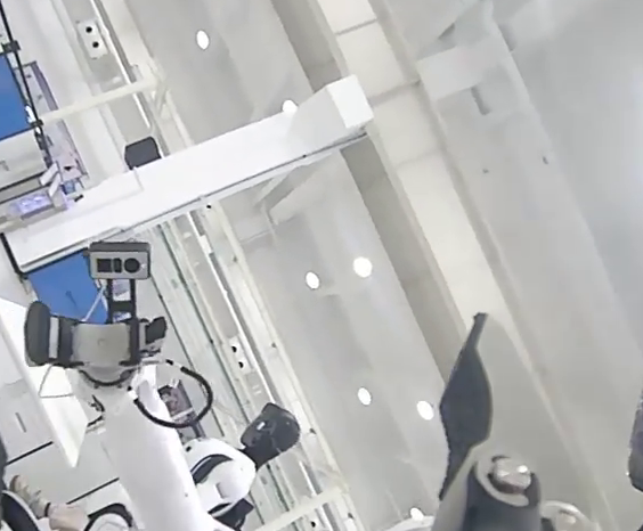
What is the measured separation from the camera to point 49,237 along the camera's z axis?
19.756 ft

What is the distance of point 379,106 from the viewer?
5725mm

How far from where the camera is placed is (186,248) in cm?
753.9

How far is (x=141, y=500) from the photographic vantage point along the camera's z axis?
2.007ft

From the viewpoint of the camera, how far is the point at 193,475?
1.935 meters

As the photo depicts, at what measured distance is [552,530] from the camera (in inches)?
3.31

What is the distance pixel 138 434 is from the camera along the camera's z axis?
59.8 cm

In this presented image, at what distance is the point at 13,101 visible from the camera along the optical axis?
4.080m

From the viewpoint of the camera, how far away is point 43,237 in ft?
19.744
